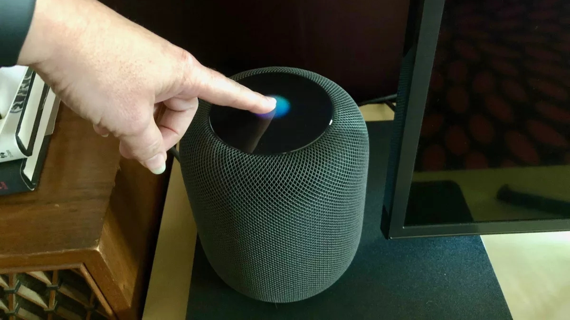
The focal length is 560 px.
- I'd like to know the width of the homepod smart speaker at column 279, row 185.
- 13.4cm
